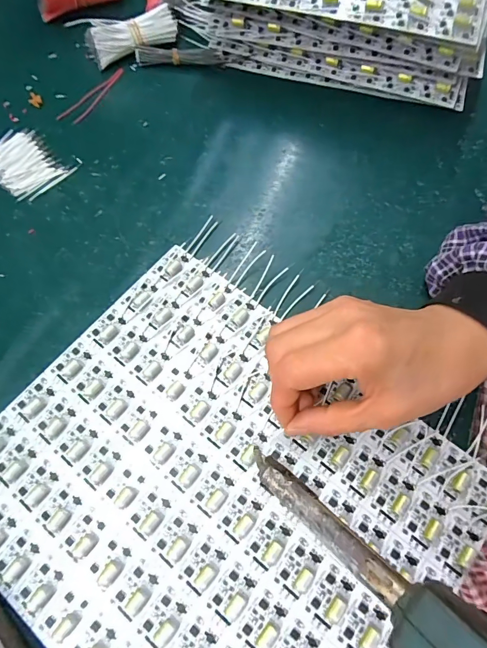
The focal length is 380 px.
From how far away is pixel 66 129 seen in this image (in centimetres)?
35.8

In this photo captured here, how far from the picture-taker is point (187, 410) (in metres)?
0.258

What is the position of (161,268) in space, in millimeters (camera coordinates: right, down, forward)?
(-65, -44, 303)

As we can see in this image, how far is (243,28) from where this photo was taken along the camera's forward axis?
1.198 ft

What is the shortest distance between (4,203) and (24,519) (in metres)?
0.253

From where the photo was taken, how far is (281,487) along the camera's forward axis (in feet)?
0.622

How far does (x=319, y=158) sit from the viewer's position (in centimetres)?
34.3

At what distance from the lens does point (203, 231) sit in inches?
12.25

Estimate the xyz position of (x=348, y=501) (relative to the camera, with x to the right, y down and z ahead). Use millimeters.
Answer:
(66, 112, 235)

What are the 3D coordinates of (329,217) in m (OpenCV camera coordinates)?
(0.072, -0.089, 0.320)

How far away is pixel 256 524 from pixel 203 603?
52 millimetres

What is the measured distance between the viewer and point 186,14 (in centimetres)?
38.8

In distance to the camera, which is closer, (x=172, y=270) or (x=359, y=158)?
(x=172, y=270)

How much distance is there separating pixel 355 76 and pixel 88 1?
0.294 meters

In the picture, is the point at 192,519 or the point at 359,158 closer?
the point at 192,519

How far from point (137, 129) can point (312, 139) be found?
6.39 inches

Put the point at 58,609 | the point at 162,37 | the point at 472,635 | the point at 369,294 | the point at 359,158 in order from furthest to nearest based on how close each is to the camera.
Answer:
the point at 162,37
the point at 359,158
the point at 369,294
the point at 58,609
the point at 472,635

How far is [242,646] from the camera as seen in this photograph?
0.208 m

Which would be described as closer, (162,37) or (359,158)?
(359,158)

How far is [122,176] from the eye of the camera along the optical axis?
341 mm

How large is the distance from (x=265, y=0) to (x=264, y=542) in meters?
0.414

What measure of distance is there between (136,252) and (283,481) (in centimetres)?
21.2

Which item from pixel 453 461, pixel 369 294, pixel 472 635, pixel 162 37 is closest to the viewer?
pixel 472 635
